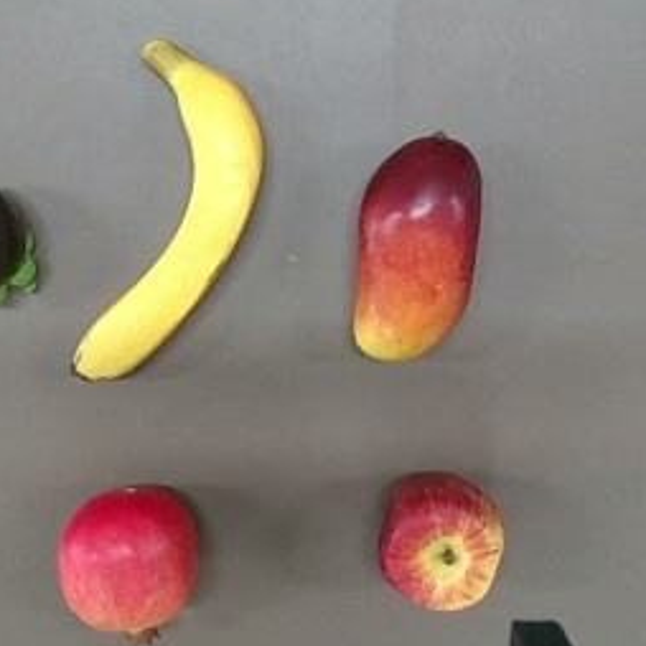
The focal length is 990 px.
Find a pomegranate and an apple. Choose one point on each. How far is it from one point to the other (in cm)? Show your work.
Pomegranate: pixel (130, 545), depth ≈ 52.1 cm
Apple: pixel (441, 545), depth ≈ 51.8 cm
Difference across the image ≈ 16.4 cm
Depth difference = 52.1 − 51.8 = 0.3 cm
Distance = √(difference across the image² + depth difference²) = √(16.4² + 0.3²) = 16.4 cm
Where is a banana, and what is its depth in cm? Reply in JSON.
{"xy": [219, 123], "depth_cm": 51.5}
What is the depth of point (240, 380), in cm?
56.7
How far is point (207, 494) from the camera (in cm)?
57.8
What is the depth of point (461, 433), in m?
0.57
